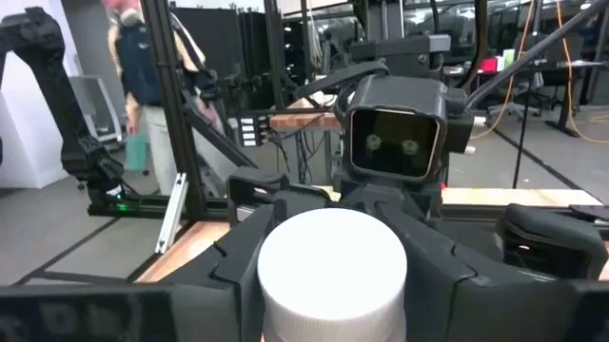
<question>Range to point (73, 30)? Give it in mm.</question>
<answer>3646 millimeters</answer>
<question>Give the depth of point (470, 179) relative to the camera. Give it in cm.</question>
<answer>252 centimeters</answer>
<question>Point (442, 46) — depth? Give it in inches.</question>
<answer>8 inches</answer>
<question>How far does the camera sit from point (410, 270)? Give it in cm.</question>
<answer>8 centimeters</answer>
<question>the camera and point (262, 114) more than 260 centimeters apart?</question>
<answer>no</answer>
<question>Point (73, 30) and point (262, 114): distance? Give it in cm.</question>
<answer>340 centimeters</answer>
